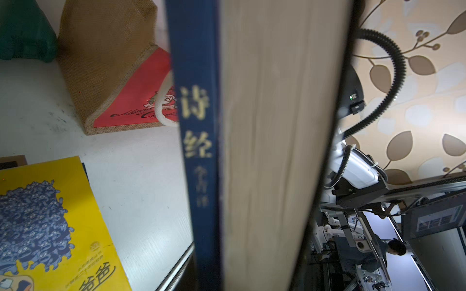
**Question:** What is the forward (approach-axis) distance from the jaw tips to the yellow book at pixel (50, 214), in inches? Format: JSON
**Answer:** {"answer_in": 2}

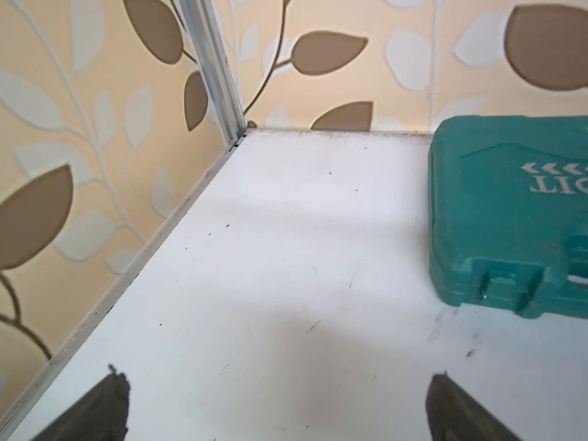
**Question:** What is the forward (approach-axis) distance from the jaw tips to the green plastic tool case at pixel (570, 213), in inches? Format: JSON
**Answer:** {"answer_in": 5}

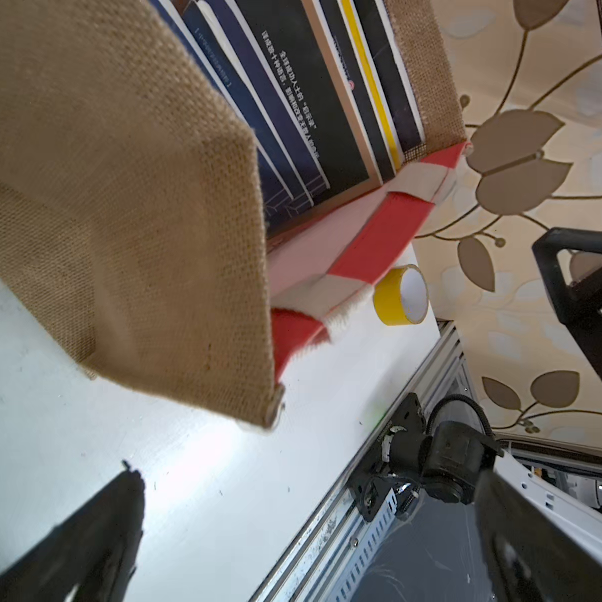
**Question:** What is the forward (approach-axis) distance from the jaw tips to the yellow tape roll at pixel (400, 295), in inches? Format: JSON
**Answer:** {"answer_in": 15}

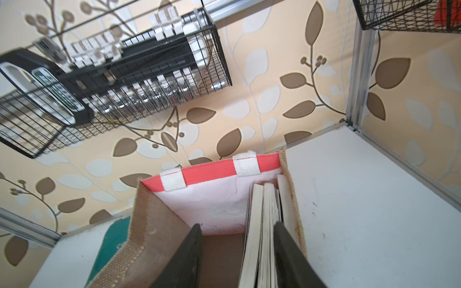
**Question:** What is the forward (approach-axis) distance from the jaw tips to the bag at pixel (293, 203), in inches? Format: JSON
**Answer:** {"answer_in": 3}

